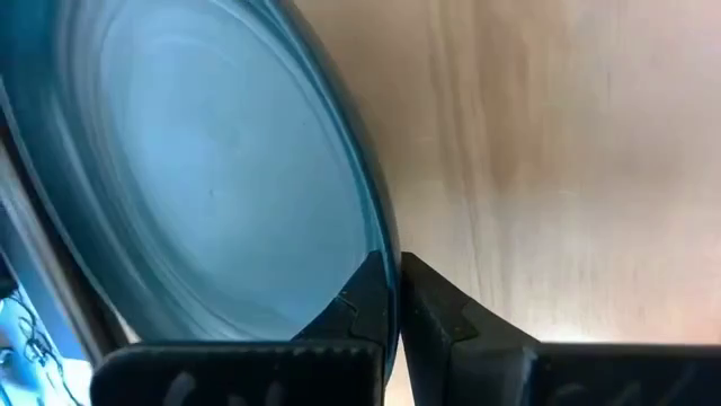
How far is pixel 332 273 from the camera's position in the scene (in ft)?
0.450

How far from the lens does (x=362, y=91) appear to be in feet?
0.471

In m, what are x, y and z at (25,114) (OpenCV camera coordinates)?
(-0.158, -0.043, 0.169)

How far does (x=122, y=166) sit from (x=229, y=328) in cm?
9.2

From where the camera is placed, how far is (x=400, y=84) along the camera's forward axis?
138 mm

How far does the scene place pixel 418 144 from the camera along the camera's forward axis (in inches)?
5.63

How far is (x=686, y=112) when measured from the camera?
110 mm

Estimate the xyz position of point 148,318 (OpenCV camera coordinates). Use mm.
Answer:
(-111, 58, 187)

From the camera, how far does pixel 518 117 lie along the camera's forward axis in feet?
0.417

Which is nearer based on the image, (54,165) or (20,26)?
(20,26)

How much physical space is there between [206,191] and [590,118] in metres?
0.149

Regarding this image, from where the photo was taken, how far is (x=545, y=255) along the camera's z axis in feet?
0.458

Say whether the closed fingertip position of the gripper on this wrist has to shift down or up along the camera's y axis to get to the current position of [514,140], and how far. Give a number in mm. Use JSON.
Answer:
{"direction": "up", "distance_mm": 43}

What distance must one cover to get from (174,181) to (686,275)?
0.667 ft

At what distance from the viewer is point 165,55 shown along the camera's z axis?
0.141 meters

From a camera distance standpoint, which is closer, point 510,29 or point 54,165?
point 510,29

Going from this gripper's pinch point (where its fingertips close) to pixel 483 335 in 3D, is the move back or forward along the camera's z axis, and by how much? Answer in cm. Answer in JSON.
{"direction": "back", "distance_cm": 4.9}

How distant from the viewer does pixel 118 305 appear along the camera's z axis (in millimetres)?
188

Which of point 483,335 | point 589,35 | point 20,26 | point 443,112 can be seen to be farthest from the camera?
point 20,26

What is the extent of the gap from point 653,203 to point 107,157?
0.228 m

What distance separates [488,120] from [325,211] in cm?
6.8

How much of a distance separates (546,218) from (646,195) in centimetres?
3.1

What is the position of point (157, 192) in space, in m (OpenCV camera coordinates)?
(-0.096, -0.006, 0.169)

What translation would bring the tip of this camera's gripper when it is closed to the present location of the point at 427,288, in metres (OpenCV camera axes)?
(0.004, -0.001, -0.029)

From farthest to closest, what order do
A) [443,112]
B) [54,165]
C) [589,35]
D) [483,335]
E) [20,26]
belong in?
[54,165] > [20,26] > [443,112] > [589,35] > [483,335]

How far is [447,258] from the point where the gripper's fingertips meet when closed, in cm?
5.2
